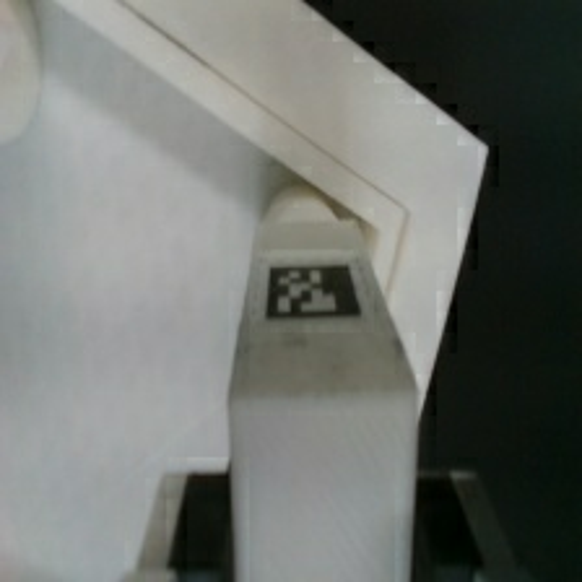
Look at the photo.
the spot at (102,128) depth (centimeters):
15
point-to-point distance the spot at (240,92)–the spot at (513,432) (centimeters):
14
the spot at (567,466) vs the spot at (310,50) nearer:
spot at (310,50)
